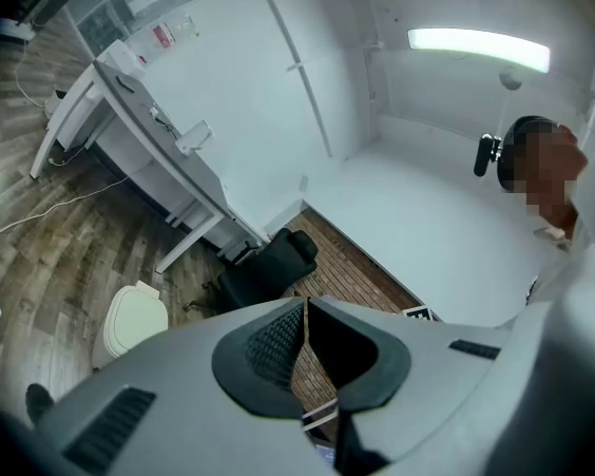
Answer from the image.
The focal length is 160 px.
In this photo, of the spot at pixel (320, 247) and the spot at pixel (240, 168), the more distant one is the spot at pixel (320, 247).
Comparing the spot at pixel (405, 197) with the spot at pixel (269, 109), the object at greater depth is the spot at pixel (405, 197).
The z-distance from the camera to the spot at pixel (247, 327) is 0.07 m.
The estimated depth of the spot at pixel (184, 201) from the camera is 1.45 m.
